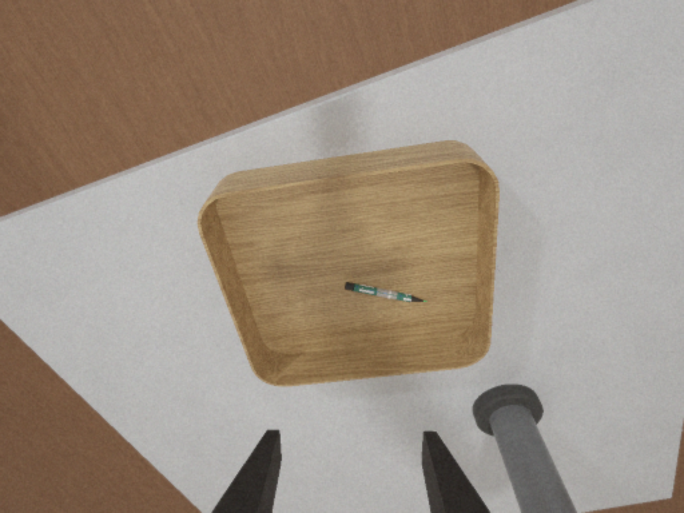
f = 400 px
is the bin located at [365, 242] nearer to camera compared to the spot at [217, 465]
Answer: Yes
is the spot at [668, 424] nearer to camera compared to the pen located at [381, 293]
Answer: No
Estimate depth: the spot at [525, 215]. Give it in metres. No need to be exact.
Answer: Approximately 0.41 m.
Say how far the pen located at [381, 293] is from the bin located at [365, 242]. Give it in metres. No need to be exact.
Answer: About 0.06 m, straight-line.
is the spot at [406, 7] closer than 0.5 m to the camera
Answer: No
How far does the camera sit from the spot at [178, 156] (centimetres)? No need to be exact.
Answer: It's 37 cm away.
